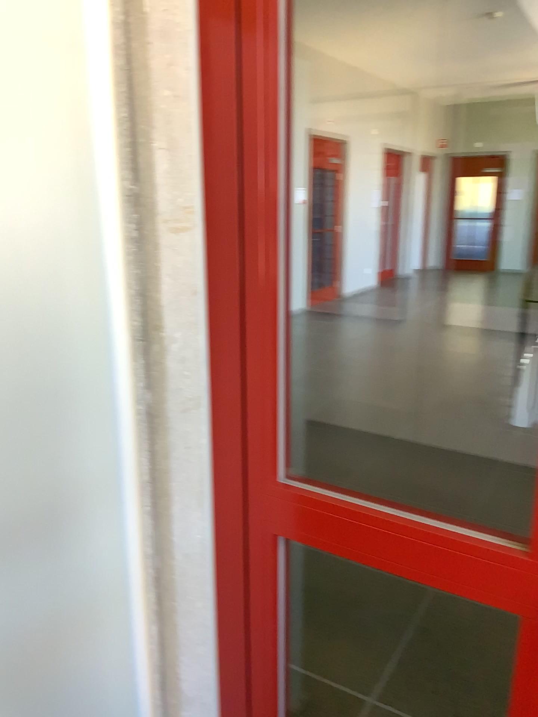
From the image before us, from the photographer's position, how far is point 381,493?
3.36 metres

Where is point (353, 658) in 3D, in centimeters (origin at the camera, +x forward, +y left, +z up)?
(210, -30, -108)

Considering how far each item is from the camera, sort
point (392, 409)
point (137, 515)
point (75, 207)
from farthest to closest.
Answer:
point (392, 409), point (137, 515), point (75, 207)

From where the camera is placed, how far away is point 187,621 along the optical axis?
1137 millimetres

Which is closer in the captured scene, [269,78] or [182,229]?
[269,78]

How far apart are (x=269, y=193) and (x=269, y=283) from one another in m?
0.14

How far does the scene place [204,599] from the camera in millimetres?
1150

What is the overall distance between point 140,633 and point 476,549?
26.8 inches

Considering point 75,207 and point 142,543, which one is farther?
point 142,543

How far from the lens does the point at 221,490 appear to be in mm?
1090

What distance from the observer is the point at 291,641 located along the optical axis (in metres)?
2.18

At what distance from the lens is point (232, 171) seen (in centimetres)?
93

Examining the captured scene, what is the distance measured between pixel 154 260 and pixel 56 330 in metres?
0.19

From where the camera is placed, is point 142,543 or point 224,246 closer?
point 224,246

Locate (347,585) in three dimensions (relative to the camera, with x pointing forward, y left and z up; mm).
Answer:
(2486, -331, -977)

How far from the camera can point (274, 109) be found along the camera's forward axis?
0.86 meters

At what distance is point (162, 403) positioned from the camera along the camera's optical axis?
102cm

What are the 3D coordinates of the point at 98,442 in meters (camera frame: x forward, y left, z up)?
(1.03, 0.29, -0.16)

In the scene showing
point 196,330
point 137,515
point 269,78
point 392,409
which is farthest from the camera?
point 392,409

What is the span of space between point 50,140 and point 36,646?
0.80 meters

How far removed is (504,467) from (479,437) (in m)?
0.46

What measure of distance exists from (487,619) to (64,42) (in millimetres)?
2357

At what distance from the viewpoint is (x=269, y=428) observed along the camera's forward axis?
39.8 inches
